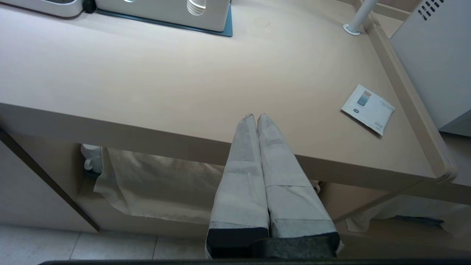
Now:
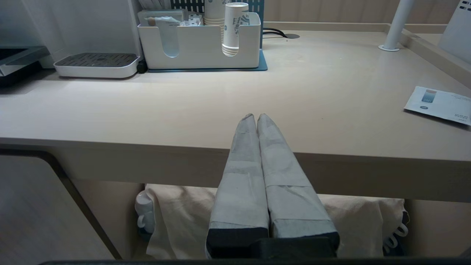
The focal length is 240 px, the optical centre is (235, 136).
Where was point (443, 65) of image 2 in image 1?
[386, 64]
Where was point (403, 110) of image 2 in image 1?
[340, 111]
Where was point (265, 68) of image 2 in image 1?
[230, 34]
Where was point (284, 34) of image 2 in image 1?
out of view
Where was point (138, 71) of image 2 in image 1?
[84, 9]
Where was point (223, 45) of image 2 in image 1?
[190, 0]
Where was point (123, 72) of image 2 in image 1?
[65, 9]
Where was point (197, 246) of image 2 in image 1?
[144, 188]
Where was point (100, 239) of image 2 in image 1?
[45, 182]
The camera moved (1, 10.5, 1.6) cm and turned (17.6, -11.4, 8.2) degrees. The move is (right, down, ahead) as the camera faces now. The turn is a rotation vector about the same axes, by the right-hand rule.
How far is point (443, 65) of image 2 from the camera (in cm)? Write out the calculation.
Match in image 1: (386, 64)
Lens distortion: small
With the camera's turn undone = (386, 64) rotated by (-17.6, 11.4, -8.2) degrees = (442, 109)
Shift in y = 109 - 65 = 44 px
Pixels from centre = 109 - 136 = -27 px
Depth = (focal length × move down - pixels from centre × move ahead) / shift = (240 × 10.5 - (-27) × 1.6) / 44 = (2520 - (-43.2)) / 44 = 2563.2 / 44 = 58.3 cm
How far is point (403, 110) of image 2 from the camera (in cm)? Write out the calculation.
Match in image 1: (340, 111)
Lens distortion: small
With the camera's turn undone = (340, 111) rotated by (-17.6, 11.4, -8.2) degrees = (404, 166)
Shift in y = 166 - 110 = 56 px
Pixels from centre = 166 - 136 = 30 px
Depth = (focal length × move down - pixels from centre × move ahead) / shift = (240 × 10.5 - 30 × 1.6) / 56 = (2520 - 48) / 56 = 2472 / 56 = 44.1 cm
